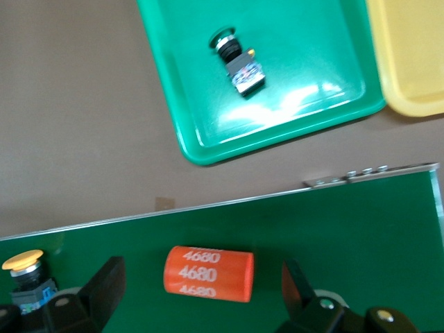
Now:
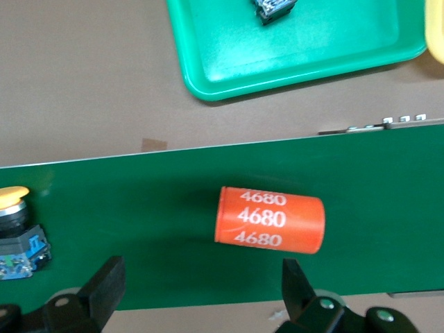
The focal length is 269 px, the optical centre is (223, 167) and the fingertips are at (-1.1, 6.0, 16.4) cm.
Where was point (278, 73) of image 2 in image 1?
[259, 136]
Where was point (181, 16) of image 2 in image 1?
[175, 99]
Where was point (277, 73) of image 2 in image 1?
[258, 136]
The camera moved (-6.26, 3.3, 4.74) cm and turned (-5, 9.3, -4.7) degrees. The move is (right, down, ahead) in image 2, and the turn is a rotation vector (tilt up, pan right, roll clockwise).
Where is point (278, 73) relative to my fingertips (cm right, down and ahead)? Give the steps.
Same point in image 1: (259, 136)
Lens distortion: small
With the camera's turn undone = (259, 136) rotated by (5, -9.3, 4.7) degrees = (219, 114)
Shift in x = 219 - 278 = -59 px
Pixels from centre = 219 - 223 = -4 px
Depth = (focal length · move right - pixels from centre · move ahead) / shift = (269 · (-6.26) - (-4) · 4.74) / (-59) = (-1683.94 - (-18.96)) / (-59) = -1664.98 / (-59) = 28.2 cm
Right of the camera = (x - centre x) · depth / focal length = (278 - 223) · 28.2 / 269 = 5.8 cm
Down from the camera = (y - centre y) · depth / focal length = (73 - 167) · 28.2 / 269 = -9.9 cm
Offset = (right, down, depth) - fingertips = (5.8, -9.9, 28.2) - (-1.1, 6.0, 16.4) = (6.9, -15.9, 11.8) cm
Would closing now pinch that exact spot? no
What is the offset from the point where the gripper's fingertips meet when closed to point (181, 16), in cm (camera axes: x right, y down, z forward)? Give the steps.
Same point in image 1: (175, 99)
Lens distortion: small
With the camera's turn undone = (175, 99) rotated by (5, -9.3, 4.7) degrees = (133, 64)
Shift in x = 133 - 181 = -48 px
Pixels from centre = 133 - 223 = -90 px
Depth = (focal length · move right - pixels from centre · move ahead) / shift = (269 · (-6.26) - (-90) · 4.74) / (-48) = (-1683.94 - (-426.6)) / (-48) = -1257.34 / (-48) = 26.2 cm
Right of the camera ≈ -4.1 cm
Down from the camera ≈ -14.9 cm
Offset = (right, down, depth) - fingertips = (-4.1, -14.9, 26.2) - (-1.1, 6.0, 16.4) = (-3.0, -20.9, 9.8) cm
Would closing now pinch that exact spot? no
